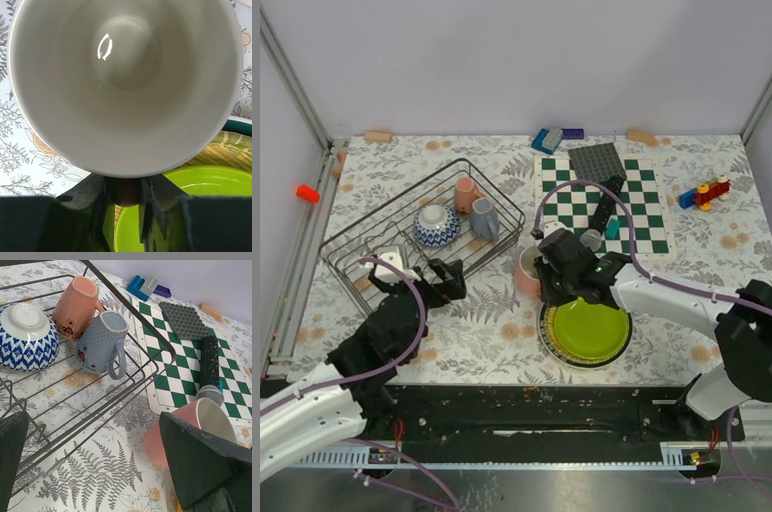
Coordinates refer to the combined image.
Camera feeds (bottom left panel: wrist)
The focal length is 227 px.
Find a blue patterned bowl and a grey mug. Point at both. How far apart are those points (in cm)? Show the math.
Blue patterned bowl: pixel (20, 337), depth: about 30.7 cm
Grey mug: pixel (101, 341), depth: about 32.7 cm
Offset across the image: about 11.1 cm
Depth offset = 32.7 - 30.7 = 2.0 cm
Straight-line distance = sqrt(offset across the image^2 + depth offset^2) = sqrt(11.1^2 + 2.0^2) = 11.3 cm
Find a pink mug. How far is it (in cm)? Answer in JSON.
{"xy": [77, 307], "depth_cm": 34.7}
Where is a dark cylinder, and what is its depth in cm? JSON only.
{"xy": [210, 359], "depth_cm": 51.6}
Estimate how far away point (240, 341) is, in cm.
69.2
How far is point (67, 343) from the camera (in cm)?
42.5
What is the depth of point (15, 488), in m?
0.273
